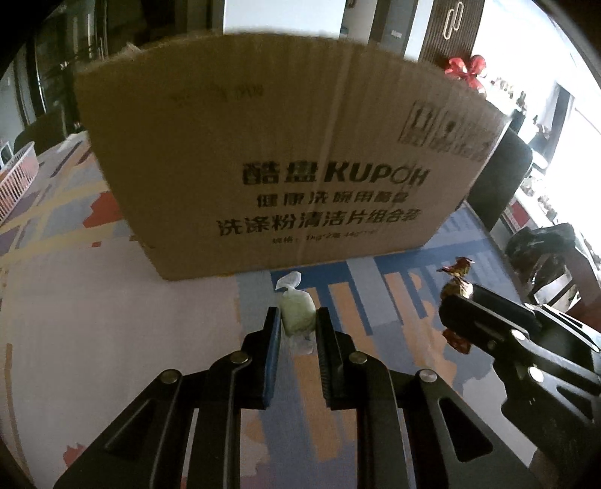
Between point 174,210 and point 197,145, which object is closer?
point 197,145

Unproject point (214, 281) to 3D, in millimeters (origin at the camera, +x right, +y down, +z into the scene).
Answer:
(-61, 19, 161)

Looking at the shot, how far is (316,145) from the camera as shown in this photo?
89 millimetres

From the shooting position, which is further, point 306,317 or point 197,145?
point 306,317

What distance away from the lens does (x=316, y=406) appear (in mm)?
121

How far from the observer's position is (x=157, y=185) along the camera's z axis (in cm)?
8.5

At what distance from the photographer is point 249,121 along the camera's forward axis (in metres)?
0.073

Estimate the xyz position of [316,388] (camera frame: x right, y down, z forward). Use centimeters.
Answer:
(1.1, 8.3, 12.8)

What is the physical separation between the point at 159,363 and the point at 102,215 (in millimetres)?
182

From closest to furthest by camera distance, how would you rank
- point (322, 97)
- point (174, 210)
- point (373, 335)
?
point (322, 97) → point (174, 210) → point (373, 335)

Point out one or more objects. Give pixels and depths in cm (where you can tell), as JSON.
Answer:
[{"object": "table", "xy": [75, 320]}, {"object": "white slatted basket", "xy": [17, 177]}, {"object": "large brown cardboard box", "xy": [286, 151], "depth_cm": 8.8}, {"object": "pale green candy", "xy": [297, 314], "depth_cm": 12.2}]

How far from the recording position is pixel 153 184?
0.275ft

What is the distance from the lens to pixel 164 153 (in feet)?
0.241

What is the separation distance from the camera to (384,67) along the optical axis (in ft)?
0.198

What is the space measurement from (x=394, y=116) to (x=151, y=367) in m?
0.197

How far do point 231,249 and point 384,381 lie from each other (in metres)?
0.110

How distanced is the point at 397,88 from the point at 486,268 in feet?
0.781

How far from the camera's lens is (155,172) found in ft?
0.259
